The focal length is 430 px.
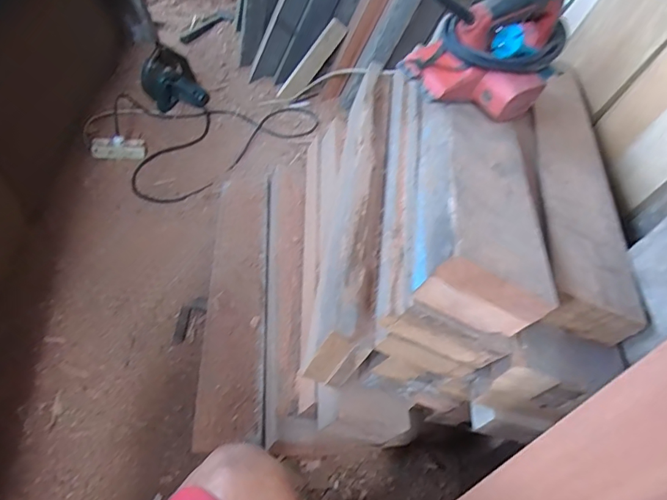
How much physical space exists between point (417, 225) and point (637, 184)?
457mm

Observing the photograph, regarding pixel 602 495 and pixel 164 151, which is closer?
pixel 602 495

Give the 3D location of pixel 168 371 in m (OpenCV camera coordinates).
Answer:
(-0.366, 0.269, 0.936)

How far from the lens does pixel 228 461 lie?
1.384 feet

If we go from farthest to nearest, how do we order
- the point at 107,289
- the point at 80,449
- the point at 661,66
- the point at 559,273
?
the point at 107,289 → the point at 80,449 → the point at 661,66 → the point at 559,273

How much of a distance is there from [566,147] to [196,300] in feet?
2.682

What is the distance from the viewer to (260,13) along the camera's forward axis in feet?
5.487

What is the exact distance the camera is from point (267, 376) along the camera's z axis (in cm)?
79.1

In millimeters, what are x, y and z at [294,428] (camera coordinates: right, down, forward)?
(-63, 280, 675)

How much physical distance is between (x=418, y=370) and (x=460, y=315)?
0.444ft

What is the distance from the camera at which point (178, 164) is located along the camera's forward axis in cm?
137.0

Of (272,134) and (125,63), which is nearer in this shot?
(272,134)

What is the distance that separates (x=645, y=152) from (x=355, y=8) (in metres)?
1.123

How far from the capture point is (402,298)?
447 mm

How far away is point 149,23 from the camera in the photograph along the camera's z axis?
6.347 feet

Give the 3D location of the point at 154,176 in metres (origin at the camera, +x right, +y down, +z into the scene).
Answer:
(-0.566, -0.234, 1.326)

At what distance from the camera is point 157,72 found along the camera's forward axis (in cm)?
151.6

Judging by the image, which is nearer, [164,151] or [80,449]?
[80,449]

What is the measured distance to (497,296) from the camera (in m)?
0.404

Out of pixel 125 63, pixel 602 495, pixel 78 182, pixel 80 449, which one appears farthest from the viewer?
pixel 125 63

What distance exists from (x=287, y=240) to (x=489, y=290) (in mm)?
601

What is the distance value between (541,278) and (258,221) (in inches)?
29.21

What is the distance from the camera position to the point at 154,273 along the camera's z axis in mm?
1086
